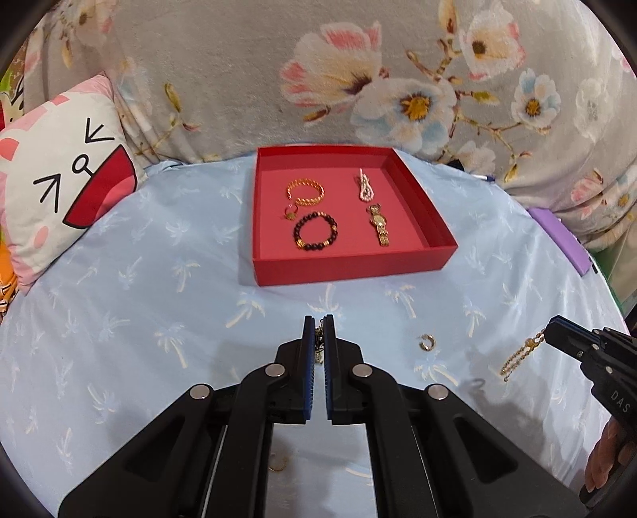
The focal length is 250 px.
Estimate the distance between the camera and the point at column 182, row 295. [mm] Return JSON. -> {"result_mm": 245}
Between the point at column 358, row 104 and the point at column 182, row 295, how far is it, in mm? Return JSON. -> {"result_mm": 438}
Estimate the camera's range to the point at column 440, row 76. [mm] Return JSON. -> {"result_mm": 322}
